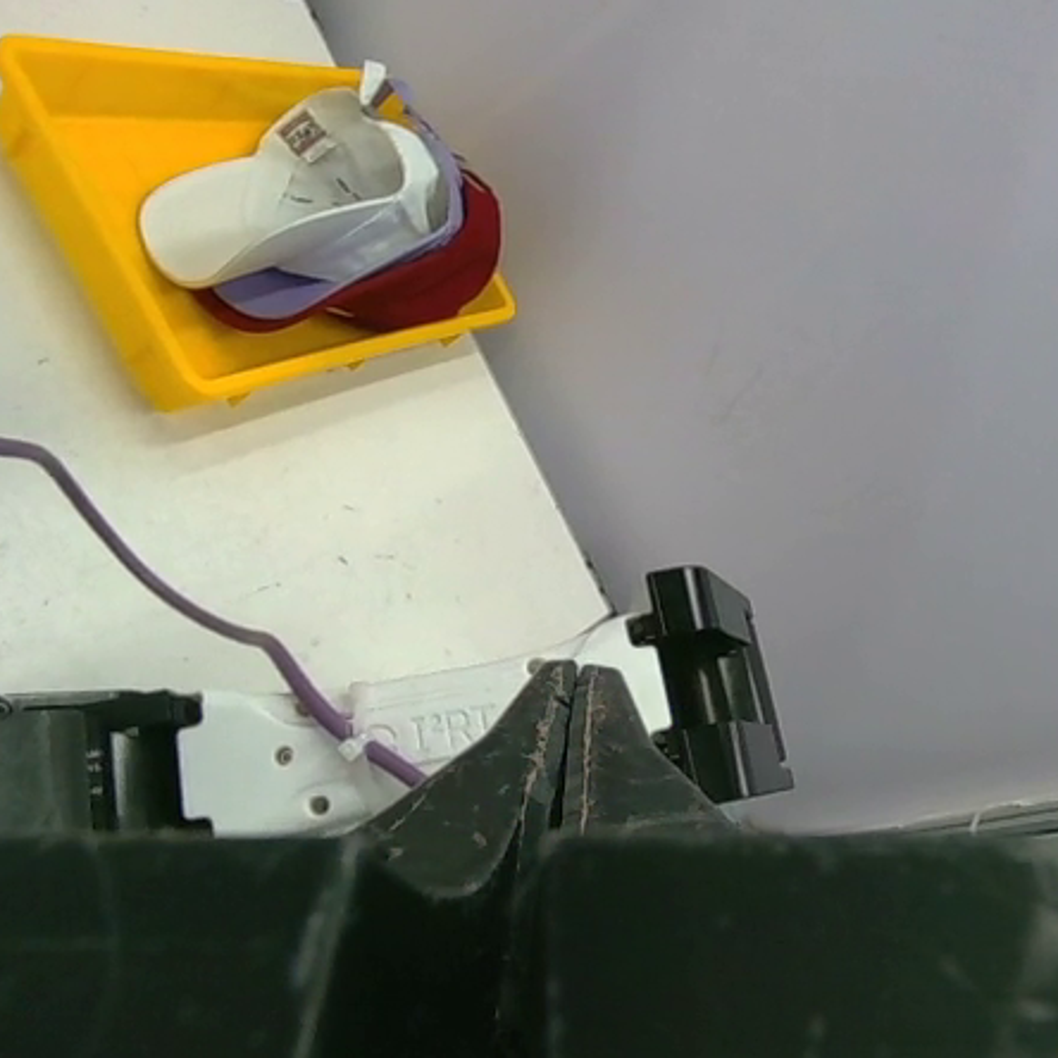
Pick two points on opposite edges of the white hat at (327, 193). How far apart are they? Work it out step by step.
Real size ≈ 21.2 cm
Opposite edges: (179, 282), (418, 139)
Size in the image = √((418 − 179)² + (282 − 139)²) = 279 px
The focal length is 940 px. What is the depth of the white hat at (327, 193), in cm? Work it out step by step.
Distance = focal length × real size ÷ size in the image = 940 × 21.2 ÷ 279 = 71.4 cm
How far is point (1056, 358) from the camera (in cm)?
72.4
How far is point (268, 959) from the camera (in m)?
0.032
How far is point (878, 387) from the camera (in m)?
0.797
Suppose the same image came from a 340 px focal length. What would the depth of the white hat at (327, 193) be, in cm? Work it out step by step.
Distance = focal length × real size ÷ size in the image = 340 × 21.2 ÷ 279 = 25.8 cm
